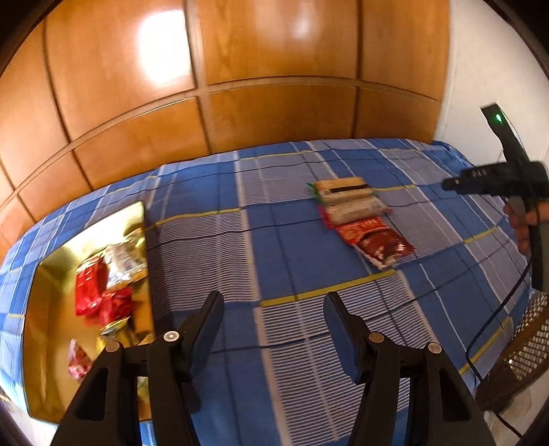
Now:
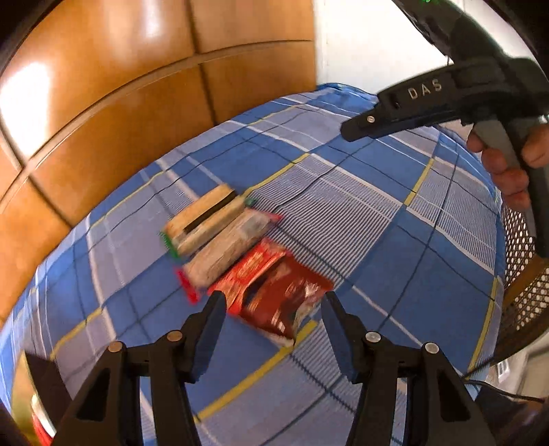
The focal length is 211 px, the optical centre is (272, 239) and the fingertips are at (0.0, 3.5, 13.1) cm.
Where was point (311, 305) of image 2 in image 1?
[396, 259]
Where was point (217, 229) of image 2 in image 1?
[352, 198]
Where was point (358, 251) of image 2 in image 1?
[428, 249]
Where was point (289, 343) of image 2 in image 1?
[378, 271]
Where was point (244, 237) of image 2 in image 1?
[369, 208]
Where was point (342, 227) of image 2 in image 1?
[423, 234]
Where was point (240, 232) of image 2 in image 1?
[368, 205]
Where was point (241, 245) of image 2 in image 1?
[366, 212]
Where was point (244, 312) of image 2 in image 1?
[360, 243]
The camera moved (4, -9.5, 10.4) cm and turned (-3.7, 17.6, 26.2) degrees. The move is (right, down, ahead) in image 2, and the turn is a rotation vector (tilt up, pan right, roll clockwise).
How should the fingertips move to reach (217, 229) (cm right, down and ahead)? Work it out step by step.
Match in image 1: (352, 198)
Lens distortion: too large to triangulate
Depth: about 20.9 cm
Right of the camera: about -5.6 cm
Down from the camera: about -0.9 cm
Offset = (right, down, depth) - fingertips = (-5.6, -0.9, 20.9) - (0.0, 3.5, 13.1) = (-5.6, -4.4, 7.8) cm
Between the fingers? no
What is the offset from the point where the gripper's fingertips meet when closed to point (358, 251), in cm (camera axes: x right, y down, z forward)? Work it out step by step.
Match in image 1: (428, 249)
Lens distortion: too large to triangulate
Depth: about 19.0 cm
Right of the camera: about 8.2 cm
Down from the camera: about 1.2 cm
Offset = (right, down, depth) - fingertips = (8.2, 1.2, 19.0) - (0.0, 3.5, 13.1) = (8.2, -2.3, 5.9) cm
Between the fingers? no
